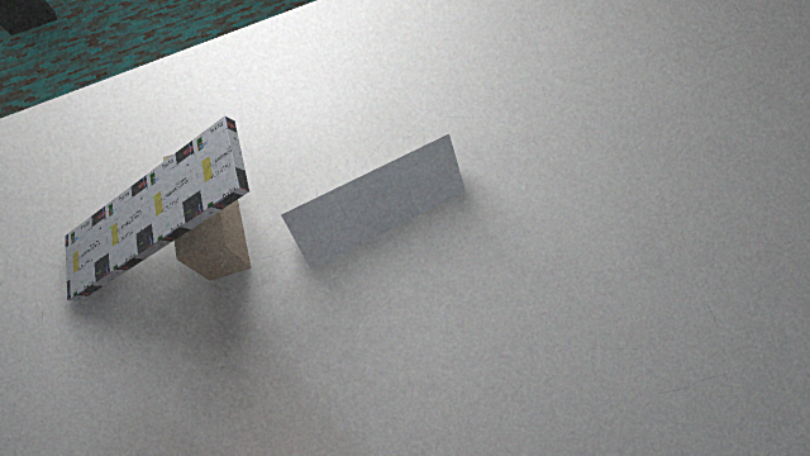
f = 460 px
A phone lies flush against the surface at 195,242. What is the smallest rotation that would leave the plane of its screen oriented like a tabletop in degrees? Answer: 0°
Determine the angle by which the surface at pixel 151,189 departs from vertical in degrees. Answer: 61°
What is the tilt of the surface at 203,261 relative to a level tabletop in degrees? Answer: 90°
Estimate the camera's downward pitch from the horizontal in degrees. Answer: 68°
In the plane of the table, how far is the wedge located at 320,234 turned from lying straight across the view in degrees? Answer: 29°
